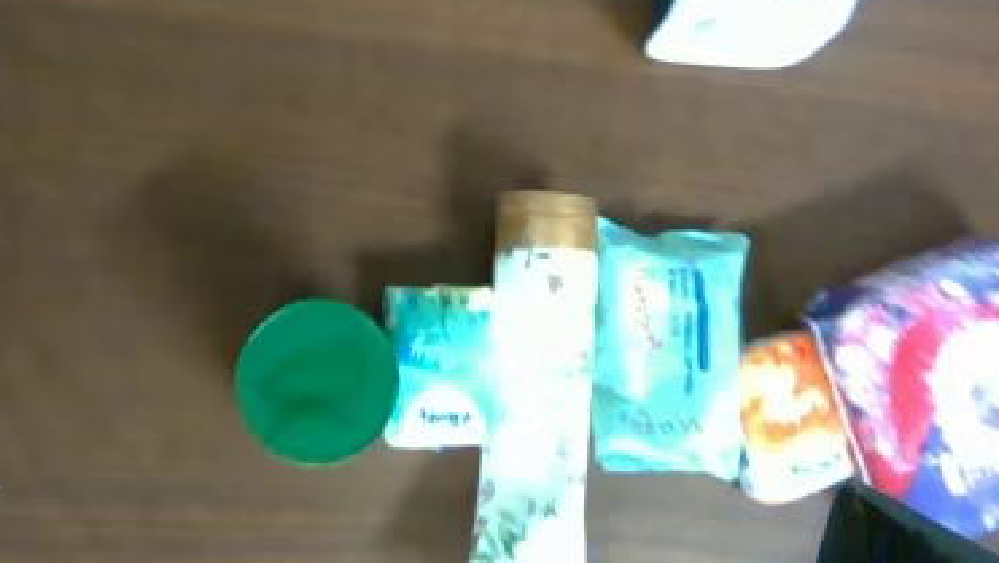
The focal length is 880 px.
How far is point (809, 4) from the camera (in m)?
0.422
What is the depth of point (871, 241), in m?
0.479
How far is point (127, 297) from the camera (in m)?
0.424
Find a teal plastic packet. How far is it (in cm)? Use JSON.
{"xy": [666, 405], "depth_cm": 41.8}
